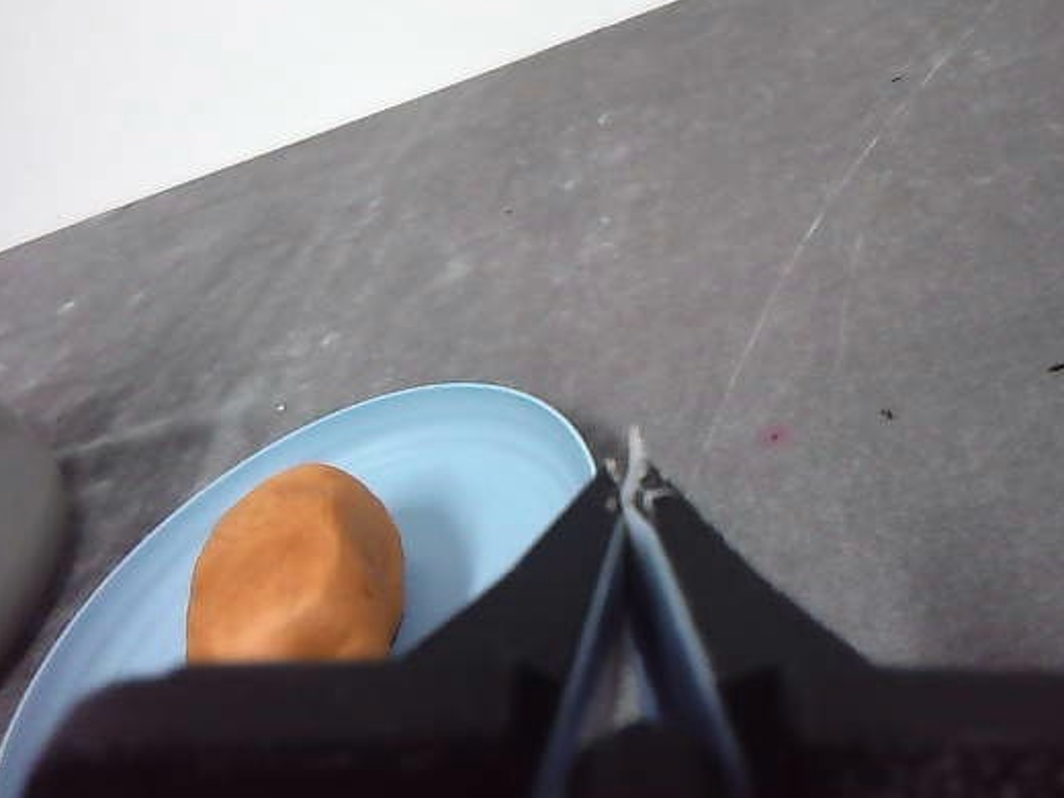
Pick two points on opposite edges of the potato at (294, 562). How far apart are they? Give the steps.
Physical size ~ 6.0 cm
Endpoints: (195, 565), (403, 559)
Size in pixels = sqrt((403 - 195)**2 + (565 - 559)**2) = 208 px
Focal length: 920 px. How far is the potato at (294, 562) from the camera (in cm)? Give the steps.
Distance = focal length * physical size / size in pixels = 920 * 6.0 / 208 = 26.5 cm
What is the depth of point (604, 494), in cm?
11.6
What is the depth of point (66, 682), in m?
0.304
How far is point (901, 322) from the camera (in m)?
0.324
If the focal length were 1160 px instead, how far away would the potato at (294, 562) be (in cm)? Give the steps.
Distance = focal length * physical size / size in pixels = 1160 * 6.0 / 208 = 33.5 cm
